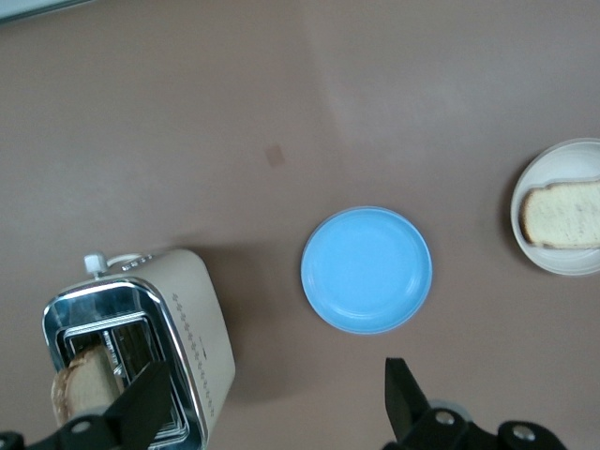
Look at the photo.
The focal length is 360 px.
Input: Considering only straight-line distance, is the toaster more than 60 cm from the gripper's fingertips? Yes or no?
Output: no
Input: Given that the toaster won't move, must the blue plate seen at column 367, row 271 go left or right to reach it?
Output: left
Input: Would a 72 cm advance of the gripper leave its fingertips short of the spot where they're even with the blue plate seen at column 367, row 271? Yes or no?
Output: no
